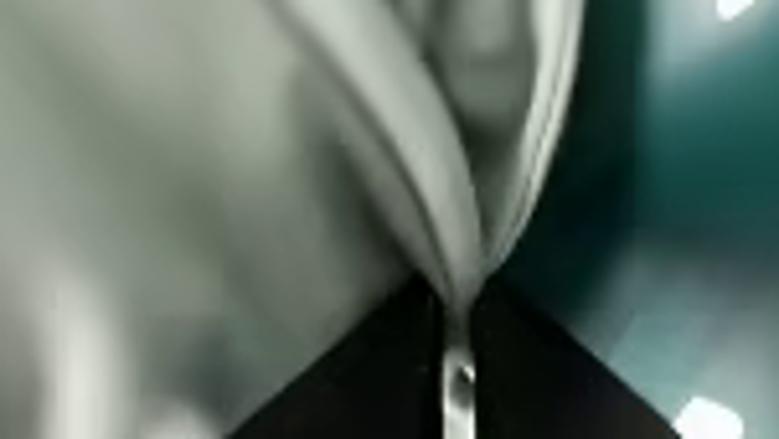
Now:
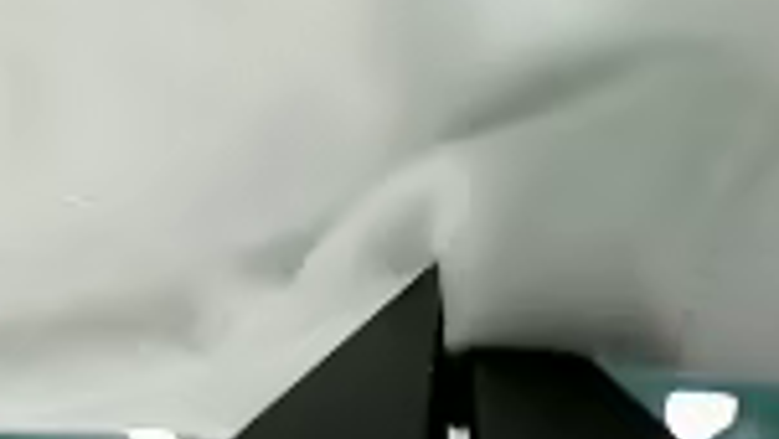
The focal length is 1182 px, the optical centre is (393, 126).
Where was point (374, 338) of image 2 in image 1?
on the gripper
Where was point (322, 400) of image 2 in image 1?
on the gripper
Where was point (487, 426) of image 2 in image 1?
on the gripper
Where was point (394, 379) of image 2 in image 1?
on the gripper
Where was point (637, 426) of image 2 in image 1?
on the gripper
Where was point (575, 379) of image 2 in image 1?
on the gripper
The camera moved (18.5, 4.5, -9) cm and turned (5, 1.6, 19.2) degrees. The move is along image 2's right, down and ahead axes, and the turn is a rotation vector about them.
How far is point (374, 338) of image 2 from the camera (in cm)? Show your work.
In image 1: it moves with the camera, so can't triangulate
Estimated depth ≈ 13.9 cm
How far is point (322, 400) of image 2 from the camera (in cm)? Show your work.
In image 1: it moves with the camera, so can't triangulate
Estimated depth ≈ 12.2 cm
